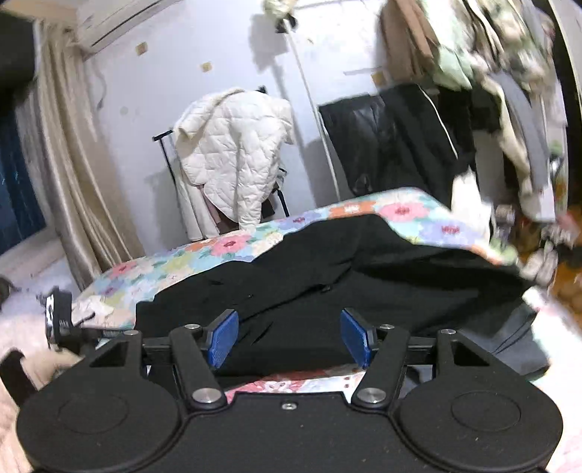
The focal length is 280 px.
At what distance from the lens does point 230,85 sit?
1.428 meters

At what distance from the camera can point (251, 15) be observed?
1.263 metres

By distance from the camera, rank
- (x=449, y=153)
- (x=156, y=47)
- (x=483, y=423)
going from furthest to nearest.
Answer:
(x=156, y=47)
(x=449, y=153)
(x=483, y=423)

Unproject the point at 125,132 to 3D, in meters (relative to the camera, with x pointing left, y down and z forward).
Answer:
(1.099, -0.709, 1.517)

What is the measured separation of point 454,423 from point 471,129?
148.2cm

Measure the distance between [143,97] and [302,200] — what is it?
124.0cm

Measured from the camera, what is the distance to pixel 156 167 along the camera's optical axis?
5.225 feet

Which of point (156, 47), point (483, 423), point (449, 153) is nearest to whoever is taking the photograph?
point (483, 423)

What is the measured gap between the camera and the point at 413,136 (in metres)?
1.082

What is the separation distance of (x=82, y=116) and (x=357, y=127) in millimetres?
1708

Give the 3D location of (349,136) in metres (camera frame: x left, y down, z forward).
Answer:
(-0.266, -0.454, 1.181)

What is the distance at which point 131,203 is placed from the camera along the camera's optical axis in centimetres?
166.4

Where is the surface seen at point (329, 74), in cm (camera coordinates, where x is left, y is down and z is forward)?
(-22.1, -92.4, 137.5)

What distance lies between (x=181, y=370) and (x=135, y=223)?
1.948 m

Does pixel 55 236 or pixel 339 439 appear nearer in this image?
pixel 339 439

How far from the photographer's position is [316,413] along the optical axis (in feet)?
0.163

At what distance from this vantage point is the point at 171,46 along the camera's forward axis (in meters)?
1.335

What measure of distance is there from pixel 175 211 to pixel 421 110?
1532 millimetres

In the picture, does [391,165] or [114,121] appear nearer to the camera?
[391,165]

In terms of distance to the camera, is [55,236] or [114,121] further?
[114,121]

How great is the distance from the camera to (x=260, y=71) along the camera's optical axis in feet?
4.573

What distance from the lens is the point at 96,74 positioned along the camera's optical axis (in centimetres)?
137.0

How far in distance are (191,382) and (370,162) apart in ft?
4.010
